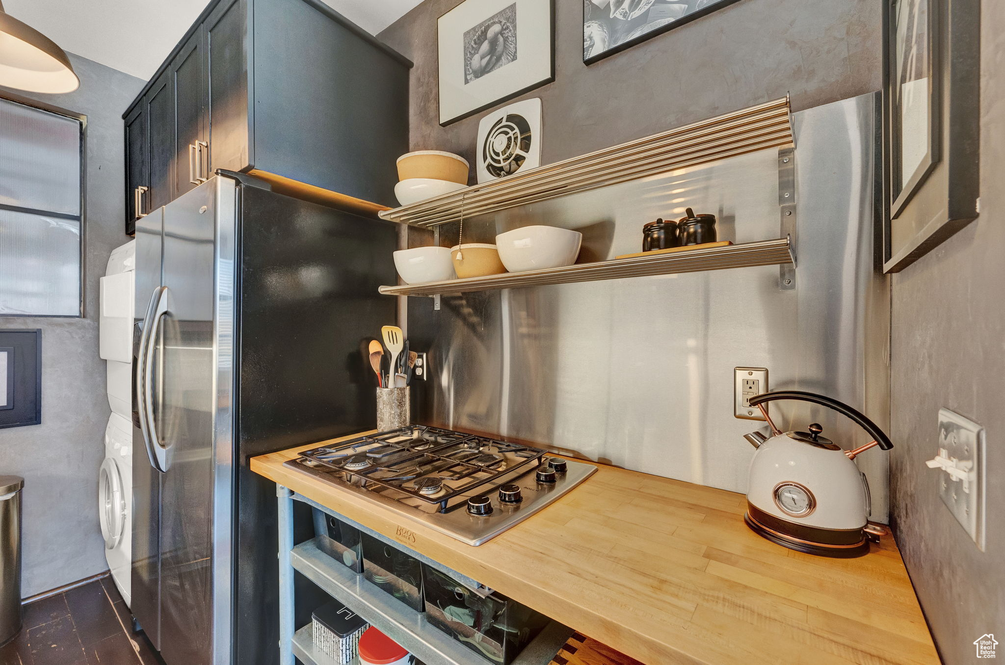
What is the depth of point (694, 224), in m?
0.96
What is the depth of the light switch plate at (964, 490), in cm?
44.1
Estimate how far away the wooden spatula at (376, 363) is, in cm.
172.6
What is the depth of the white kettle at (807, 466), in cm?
75.6
